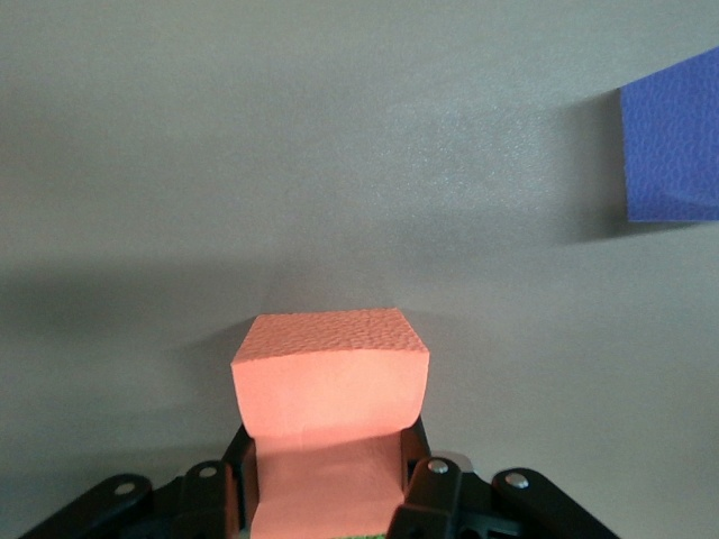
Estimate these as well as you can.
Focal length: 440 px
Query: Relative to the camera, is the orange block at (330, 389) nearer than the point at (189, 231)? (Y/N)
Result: Y
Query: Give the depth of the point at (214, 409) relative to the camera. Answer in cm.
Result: 19.2 cm
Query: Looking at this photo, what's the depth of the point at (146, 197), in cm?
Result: 17.8 cm
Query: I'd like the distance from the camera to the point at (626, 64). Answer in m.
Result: 0.190 m
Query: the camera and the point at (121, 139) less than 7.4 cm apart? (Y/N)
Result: N
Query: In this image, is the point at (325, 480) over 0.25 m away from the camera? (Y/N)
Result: N
